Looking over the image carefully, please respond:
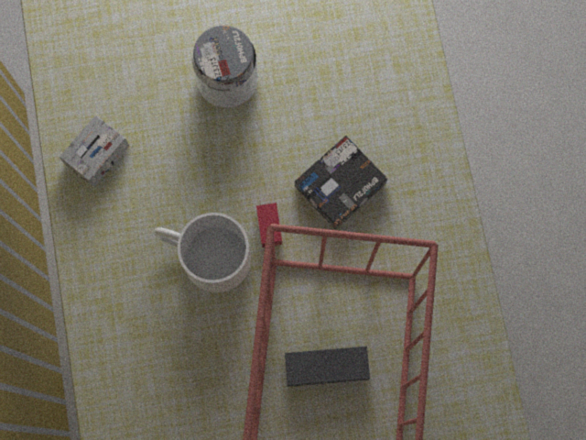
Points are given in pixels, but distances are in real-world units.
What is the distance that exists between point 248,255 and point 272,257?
0.100ft

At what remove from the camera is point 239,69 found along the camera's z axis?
4.283 feet

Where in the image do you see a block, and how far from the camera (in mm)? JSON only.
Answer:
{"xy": [327, 366], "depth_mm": 1295}

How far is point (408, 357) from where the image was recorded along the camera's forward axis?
1.32 metres

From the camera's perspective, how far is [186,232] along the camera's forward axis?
4.245ft

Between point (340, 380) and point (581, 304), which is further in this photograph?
point (581, 304)

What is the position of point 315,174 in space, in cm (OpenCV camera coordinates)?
(2.8, -5.6, 134.8)

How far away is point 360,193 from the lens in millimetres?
1343

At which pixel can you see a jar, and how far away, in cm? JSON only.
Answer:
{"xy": [225, 66], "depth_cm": 130.6}

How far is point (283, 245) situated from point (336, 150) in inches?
5.33

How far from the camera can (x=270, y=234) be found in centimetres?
113.8

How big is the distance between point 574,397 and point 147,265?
953 mm

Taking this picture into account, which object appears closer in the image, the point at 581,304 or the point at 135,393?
the point at 135,393

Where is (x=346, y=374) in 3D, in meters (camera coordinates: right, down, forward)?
(0.064, 0.184, 1.293)

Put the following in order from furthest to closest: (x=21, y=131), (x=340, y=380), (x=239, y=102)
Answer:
(x=21, y=131), (x=239, y=102), (x=340, y=380)

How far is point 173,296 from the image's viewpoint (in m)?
1.34

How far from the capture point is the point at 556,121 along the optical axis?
206.6 centimetres

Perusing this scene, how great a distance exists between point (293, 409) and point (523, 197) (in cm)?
88.3

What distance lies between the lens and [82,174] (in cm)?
133.9
